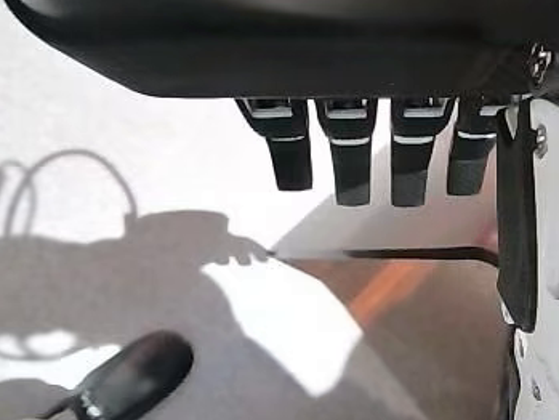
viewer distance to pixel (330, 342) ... 603 mm.
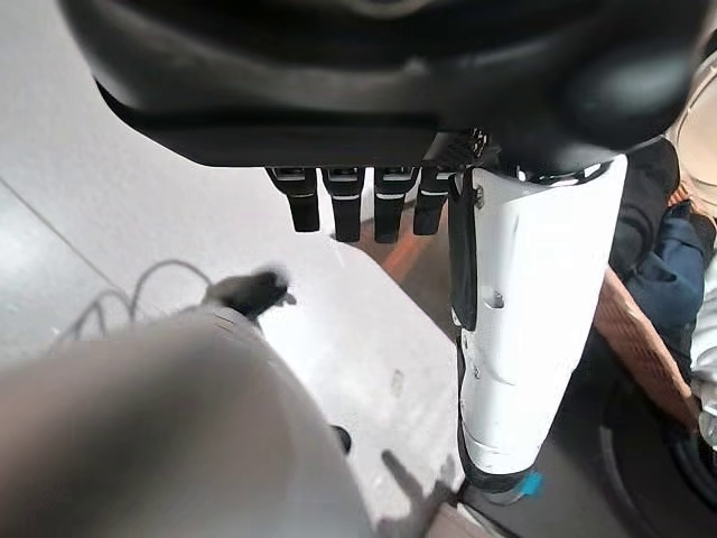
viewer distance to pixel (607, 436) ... 565 mm.
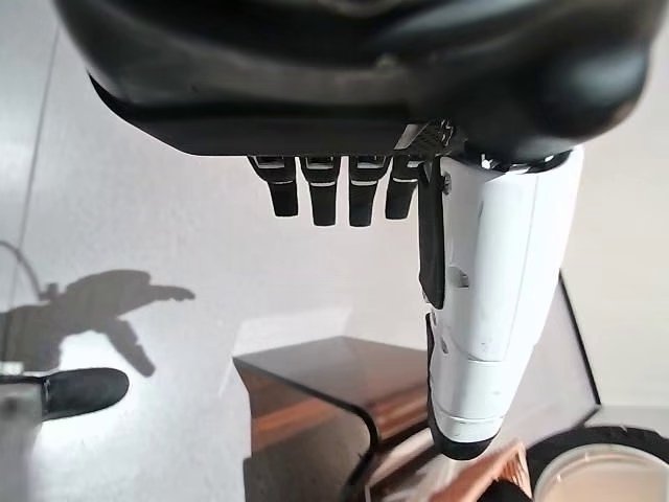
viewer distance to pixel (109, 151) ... 563 mm.
